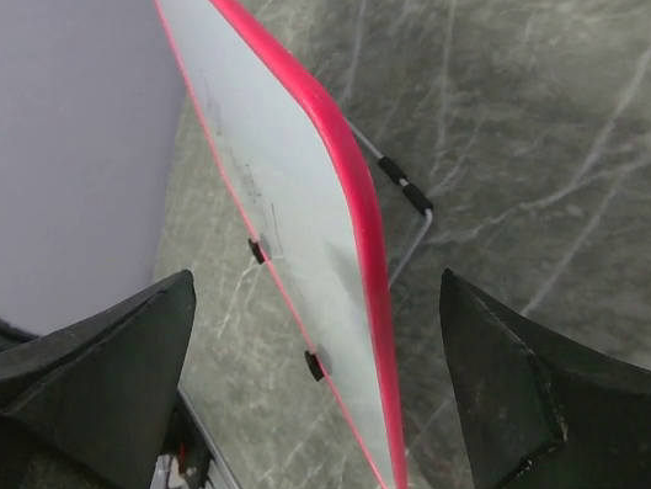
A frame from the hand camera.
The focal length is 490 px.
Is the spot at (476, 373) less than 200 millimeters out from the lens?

Yes.

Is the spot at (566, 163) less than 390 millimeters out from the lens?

Yes.

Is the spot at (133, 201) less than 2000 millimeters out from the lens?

Yes.

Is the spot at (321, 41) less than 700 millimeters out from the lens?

Yes.

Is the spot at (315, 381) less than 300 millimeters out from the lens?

No.

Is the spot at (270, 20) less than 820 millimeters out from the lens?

Yes.

